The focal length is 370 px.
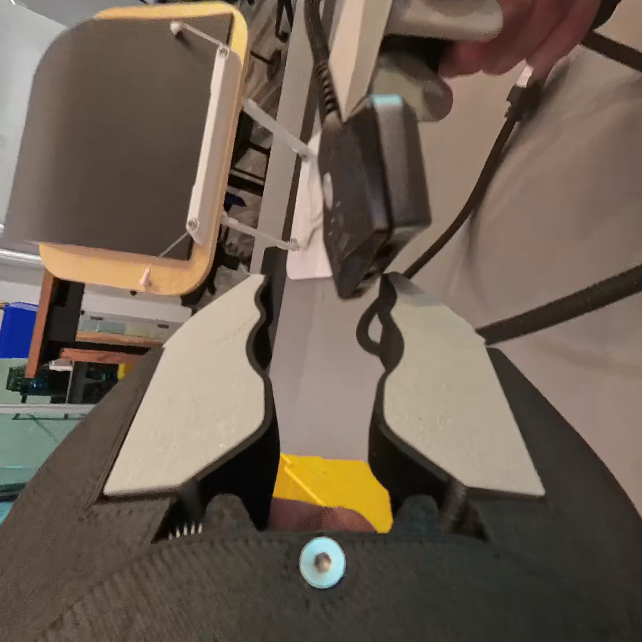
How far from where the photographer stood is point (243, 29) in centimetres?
40.2

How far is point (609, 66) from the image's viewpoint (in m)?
0.22

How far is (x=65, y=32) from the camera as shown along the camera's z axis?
477 mm

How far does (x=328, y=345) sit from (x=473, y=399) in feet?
1.26

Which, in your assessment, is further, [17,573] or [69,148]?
[69,148]

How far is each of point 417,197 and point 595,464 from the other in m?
0.07

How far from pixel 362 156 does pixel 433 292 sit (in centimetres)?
24.5

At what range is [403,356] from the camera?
8.8 centimetres

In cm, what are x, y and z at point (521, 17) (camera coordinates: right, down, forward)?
(8.7, -13.2, 15.3)

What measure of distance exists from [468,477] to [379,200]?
0.07 meters

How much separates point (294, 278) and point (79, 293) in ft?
4.55

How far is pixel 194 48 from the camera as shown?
40.9cm

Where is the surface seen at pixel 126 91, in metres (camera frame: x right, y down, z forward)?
(-0.231, -0.275, 0.432)

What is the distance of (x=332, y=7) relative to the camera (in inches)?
21.76

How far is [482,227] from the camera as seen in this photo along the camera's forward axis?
288mm

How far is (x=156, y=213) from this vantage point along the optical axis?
1.339 feet

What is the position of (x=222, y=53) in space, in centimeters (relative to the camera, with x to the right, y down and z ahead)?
(-10.5, -28.9, 38.6)

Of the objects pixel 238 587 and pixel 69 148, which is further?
pixel 69 148

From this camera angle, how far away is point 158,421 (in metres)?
0.07
